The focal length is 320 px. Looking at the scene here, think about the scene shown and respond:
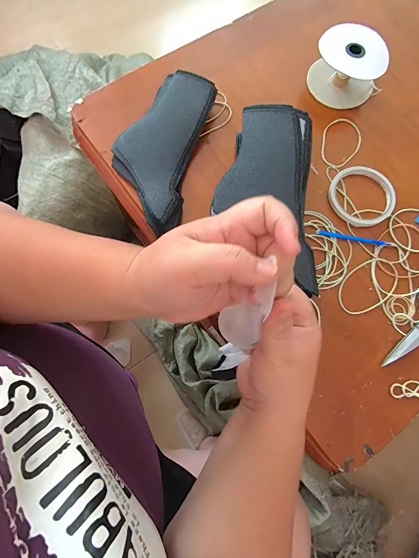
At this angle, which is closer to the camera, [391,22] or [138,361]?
[391,22]

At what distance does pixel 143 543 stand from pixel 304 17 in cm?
71.8

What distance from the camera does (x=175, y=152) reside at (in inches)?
17.01

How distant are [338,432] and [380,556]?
52.6cm

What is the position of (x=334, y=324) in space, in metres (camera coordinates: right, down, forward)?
(0.154, 0.057, 0.390)

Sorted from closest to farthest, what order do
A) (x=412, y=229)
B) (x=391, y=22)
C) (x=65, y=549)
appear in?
(x=65, y=549) < (x=412, y=229) < (x=391, y=22)

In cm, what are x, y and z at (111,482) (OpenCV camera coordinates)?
(-6.8, 14.3, 22.1)

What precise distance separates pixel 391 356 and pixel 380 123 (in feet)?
1.14

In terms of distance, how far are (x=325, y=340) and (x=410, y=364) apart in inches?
4.03

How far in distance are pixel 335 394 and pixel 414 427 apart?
57.7 cm

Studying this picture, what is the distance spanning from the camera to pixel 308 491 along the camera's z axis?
599 millimetres

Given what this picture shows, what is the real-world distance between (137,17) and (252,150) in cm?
113.1

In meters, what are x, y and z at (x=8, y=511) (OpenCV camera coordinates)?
(-0.108, 0.125, 0.169)

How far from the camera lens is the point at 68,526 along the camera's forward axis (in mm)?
182

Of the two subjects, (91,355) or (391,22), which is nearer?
(91,355)

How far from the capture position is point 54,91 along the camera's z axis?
2.363ft

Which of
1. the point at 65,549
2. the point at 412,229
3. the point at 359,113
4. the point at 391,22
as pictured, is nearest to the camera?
the point at 65,549

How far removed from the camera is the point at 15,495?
0.585 ft

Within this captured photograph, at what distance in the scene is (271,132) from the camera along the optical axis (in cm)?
38.3

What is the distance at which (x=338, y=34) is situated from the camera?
455 mm

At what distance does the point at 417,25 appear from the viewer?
552 mm

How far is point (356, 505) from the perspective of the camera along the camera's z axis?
648mm

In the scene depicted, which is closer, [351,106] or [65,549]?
[65,549]
